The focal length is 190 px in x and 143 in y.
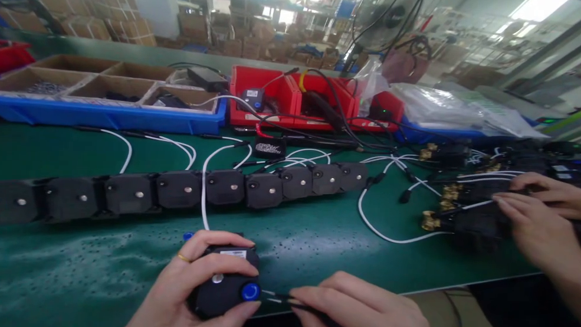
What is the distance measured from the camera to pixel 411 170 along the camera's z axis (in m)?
0.467

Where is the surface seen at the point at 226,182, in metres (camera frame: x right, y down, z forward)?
(-0.090, 0.036, 0.253)

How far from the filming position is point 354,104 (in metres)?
0.518

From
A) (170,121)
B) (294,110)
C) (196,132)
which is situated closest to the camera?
(170,121)

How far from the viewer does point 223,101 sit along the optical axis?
16.43 inches

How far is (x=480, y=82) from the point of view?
3.033ft

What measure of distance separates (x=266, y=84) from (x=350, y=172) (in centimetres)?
44.1

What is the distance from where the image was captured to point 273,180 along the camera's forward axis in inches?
10.62

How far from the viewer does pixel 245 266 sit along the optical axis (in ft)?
0.509

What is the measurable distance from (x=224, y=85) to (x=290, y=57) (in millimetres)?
4141

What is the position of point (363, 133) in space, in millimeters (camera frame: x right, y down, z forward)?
(200, -109, 545)

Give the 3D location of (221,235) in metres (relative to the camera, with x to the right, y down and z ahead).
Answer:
(-0.068, 0.093, 0.175)

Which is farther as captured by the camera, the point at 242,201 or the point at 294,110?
the point at 294,110

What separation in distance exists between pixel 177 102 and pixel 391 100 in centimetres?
58.6

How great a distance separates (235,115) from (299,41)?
457.5cm

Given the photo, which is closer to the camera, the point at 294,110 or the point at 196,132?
the point at 196,132

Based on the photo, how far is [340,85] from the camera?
58.1cm

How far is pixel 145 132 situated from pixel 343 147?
45.4 cm

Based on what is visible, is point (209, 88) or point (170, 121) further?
point (209, 88)

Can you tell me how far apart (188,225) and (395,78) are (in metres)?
1.233

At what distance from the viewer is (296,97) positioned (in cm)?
45.9

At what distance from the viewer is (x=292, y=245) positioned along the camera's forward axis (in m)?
0.274

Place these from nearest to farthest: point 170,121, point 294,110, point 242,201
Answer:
point 242,201 < point 170,121 < point 294,110
